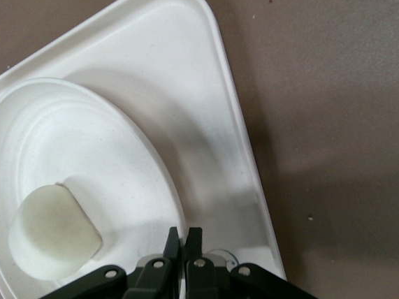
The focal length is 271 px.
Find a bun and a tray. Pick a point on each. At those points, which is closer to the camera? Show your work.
Bun: pixel (51, 232), depth ≈ 17.9 cm
Tray: pixel (209, 143), depth ≈ 15.8 cm
Compare the depths: 15.8 < 17.9
Closer to the camera: tray
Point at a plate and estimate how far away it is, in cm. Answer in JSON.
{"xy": [84, 156], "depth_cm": 18.8}
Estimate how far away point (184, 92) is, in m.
0.158
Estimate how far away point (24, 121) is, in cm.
19.8
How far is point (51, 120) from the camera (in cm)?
19.3
